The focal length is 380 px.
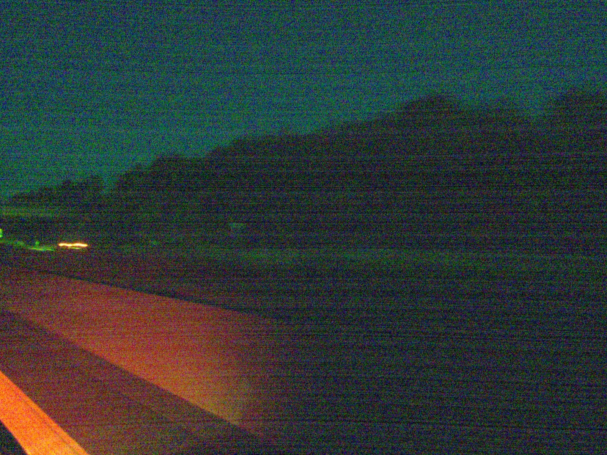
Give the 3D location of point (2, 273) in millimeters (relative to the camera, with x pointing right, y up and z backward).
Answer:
(-6636, -987, -7994)

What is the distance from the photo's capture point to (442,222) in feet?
93.6

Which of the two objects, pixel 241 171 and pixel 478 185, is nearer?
pixel 478 185

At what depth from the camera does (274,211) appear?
1440 inches

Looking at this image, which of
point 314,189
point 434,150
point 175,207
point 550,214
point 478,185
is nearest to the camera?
point 550,214

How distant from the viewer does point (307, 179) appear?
40.2 meters

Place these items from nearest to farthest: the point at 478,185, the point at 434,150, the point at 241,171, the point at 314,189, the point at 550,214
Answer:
the point at 550,214, the point at 478,185, the point at 434,150, the point at 314,189, the point at 241,171

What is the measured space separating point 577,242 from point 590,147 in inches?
230

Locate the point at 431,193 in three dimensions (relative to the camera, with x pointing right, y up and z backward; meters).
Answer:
(9.53, 2.43, -28.85)

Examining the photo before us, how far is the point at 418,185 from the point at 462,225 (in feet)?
13.7

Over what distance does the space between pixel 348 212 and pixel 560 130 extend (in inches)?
586

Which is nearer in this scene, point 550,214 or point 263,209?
point 550,214

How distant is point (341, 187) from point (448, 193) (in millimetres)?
8082

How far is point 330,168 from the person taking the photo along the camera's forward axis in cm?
3955

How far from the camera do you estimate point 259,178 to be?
1716 inches

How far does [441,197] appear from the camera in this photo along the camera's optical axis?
29236mm

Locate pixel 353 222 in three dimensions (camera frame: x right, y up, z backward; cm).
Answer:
(397, 44, -3068)

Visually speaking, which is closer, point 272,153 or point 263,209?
point 263,209

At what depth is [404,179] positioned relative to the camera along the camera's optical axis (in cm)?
2899

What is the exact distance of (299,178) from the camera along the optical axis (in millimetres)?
40963

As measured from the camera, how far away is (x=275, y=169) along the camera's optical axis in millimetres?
41802

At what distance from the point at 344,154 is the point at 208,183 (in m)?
21.0

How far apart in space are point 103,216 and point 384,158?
164 ft
